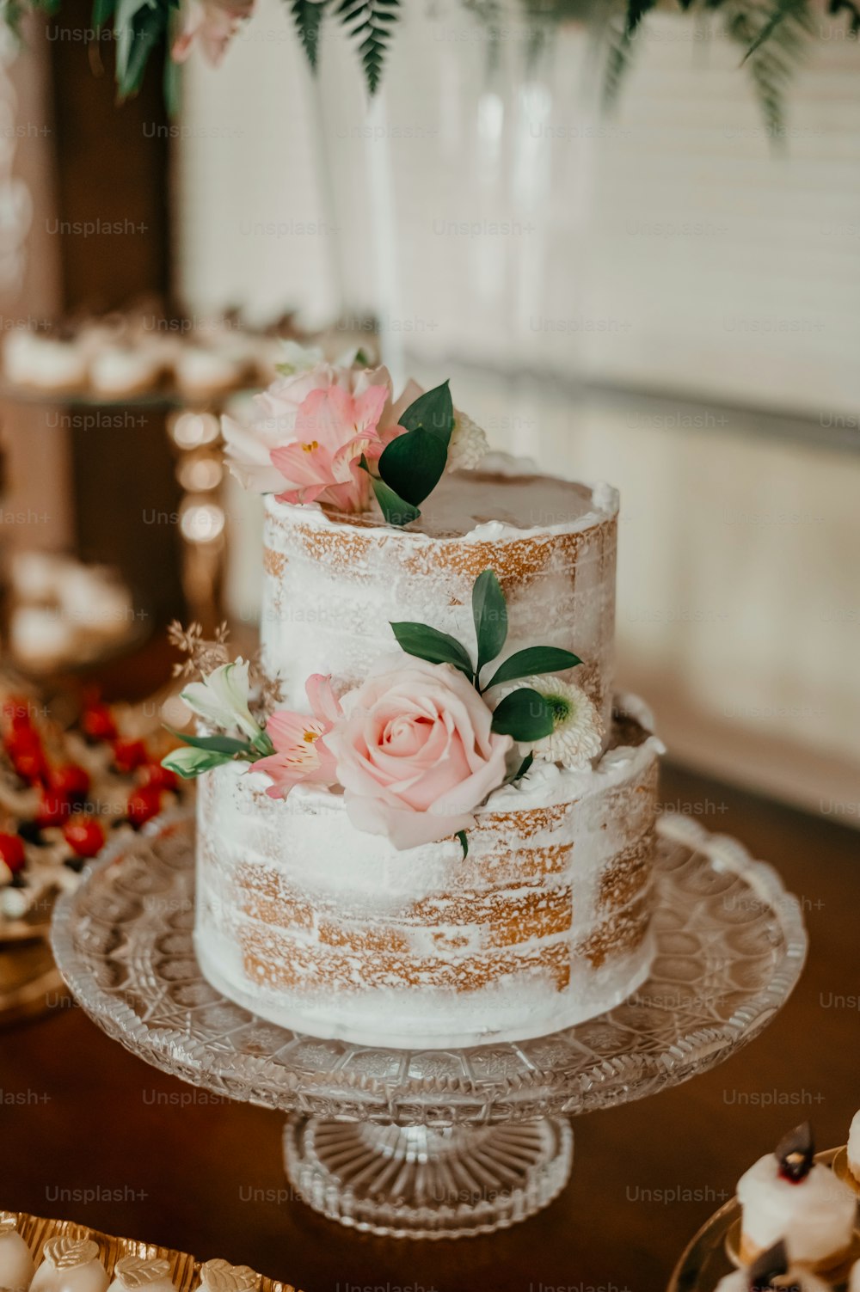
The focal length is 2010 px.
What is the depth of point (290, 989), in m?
0.789
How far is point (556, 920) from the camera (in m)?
0.779
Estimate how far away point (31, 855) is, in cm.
99.7
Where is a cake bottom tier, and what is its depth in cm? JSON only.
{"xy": [433, 907], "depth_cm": 76.0}
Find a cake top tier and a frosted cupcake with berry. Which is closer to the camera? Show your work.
Cake top tier: at (497, 504), depth ~ 80.7 cm
Frosted cupcake with berry: at (795, 1206), depth ~ 69.2 cm
Compare the depths: 69.2 < 80.7
Closer to the camera: frosted cupcake with berry
